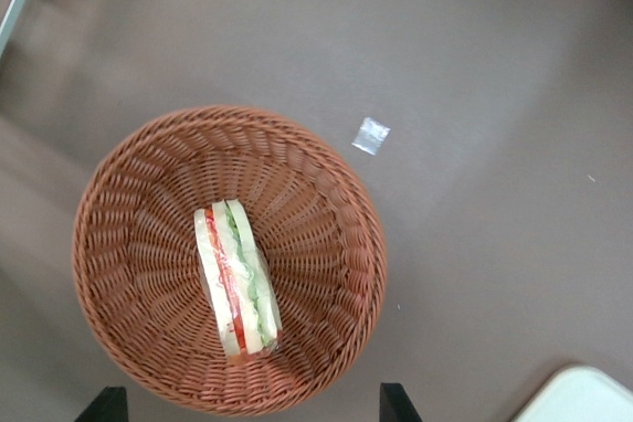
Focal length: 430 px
Suppose the image is mirrored so that its top and bottom trade places. Is the basket located at (x=125, y=240) then on the left or right side? Left
If the basket located at (x=125, y=240) rested centered on top of the sandwich located at (x=238, y=280), would it hide the sandwich located at (x=238, y=280) from a camera looking straight down? Yes
If I want to set a napkin beside the small scrap located at (x=371, y=137) on the side facing the sandwich located at (x=238, y=280), which side of the small scrap located at (x=371, y=137) is that in the image, right or left? Left
Assuming the lens faces north, is the small scrap located at (x=371, y=137) east or west of the sandwich located at (x=238, y=280)? East
Lit by the same flash from equal distance, which of the basket located at (x=125, y=240) or the sandwich located at (x=238, y=280) would block less of the light? The sandwich
